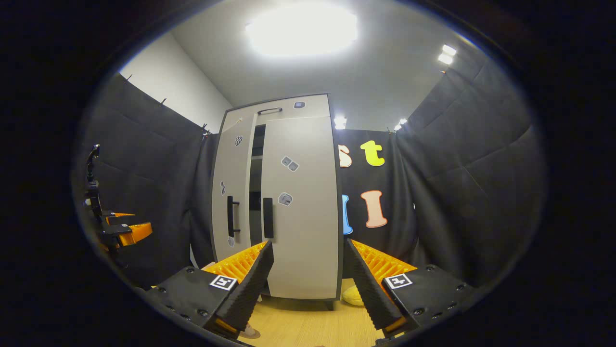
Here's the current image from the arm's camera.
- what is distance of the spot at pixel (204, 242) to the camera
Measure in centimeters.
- approx. 94.3 cm
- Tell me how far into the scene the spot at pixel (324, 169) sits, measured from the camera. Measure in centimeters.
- approx. 49.4 cm
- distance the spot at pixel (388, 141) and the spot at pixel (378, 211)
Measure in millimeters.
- approx. 738 mm
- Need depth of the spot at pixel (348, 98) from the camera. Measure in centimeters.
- approx. 207.3 cm
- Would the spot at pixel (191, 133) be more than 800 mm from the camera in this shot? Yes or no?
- yes
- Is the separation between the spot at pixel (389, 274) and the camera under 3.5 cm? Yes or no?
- no
